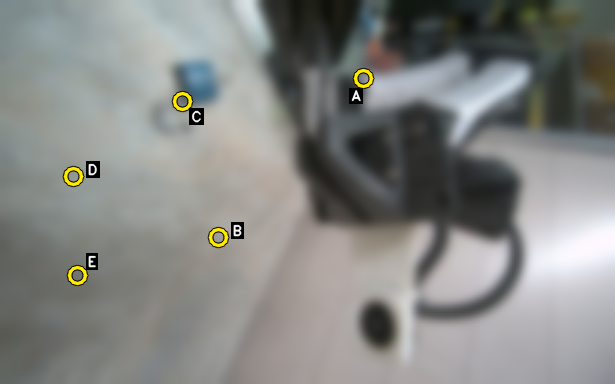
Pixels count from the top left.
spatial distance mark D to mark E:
9.9 centimetres
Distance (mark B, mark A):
35.0 centimetres
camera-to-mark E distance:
22.3 centimetres
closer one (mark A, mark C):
Mark C
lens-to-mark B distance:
36.6 centimetres
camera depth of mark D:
20.5 centimetres
